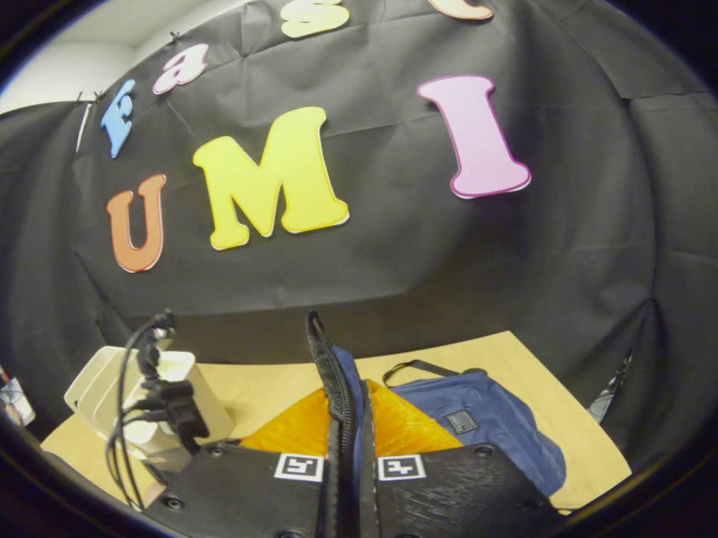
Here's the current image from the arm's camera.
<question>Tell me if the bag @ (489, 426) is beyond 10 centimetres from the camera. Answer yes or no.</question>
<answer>yes</answer>
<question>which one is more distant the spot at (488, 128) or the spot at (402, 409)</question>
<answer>the spot at (488, 128)</answer>
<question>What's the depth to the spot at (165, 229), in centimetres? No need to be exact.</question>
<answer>63 centimetres</answer>
